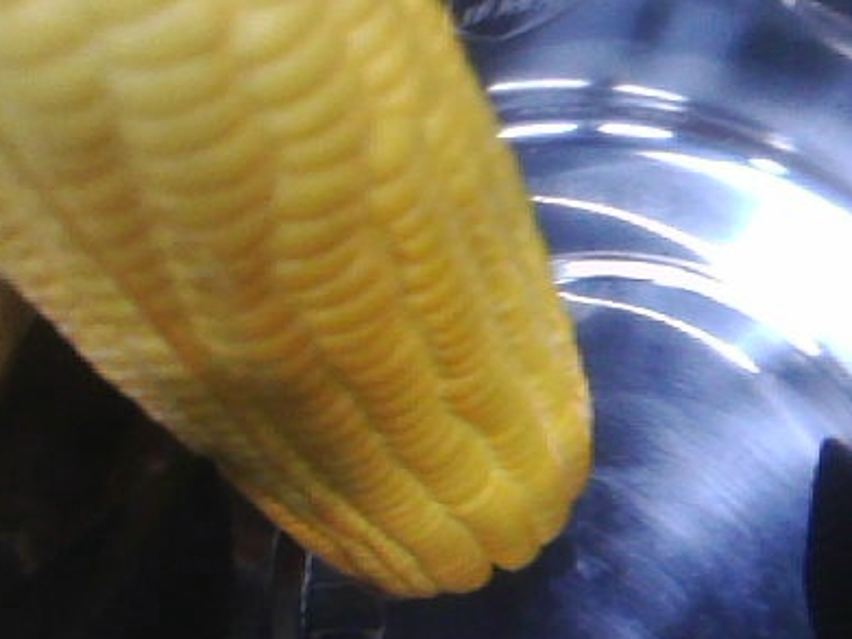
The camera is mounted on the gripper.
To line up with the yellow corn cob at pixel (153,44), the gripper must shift left.
